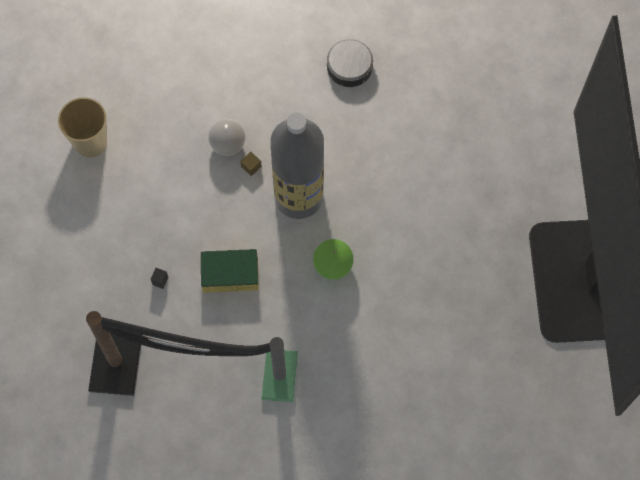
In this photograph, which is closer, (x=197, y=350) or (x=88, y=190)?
(x=197, y=350)

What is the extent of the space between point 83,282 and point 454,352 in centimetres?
65.5

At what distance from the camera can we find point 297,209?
238.1 cm

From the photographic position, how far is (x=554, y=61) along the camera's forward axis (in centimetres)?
253.4

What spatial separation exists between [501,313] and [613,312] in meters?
0.260

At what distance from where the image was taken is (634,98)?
250.8cm

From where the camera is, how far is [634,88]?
99.03 inches

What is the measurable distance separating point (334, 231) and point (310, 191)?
12.6 cm

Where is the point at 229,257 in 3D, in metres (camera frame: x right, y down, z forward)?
(-0.156, 0.030, 2.356)

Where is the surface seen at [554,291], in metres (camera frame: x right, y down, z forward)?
(0.406, 0.089, 2.367)

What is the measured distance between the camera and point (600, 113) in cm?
216.3

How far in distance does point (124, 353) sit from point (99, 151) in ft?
1.245

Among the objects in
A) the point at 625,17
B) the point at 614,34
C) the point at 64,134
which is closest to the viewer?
the point at 614,34

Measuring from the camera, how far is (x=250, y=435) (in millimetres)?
2287

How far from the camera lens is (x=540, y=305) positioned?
7.736 feet

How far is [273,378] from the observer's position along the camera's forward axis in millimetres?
2306

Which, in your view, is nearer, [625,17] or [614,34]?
[614,34]
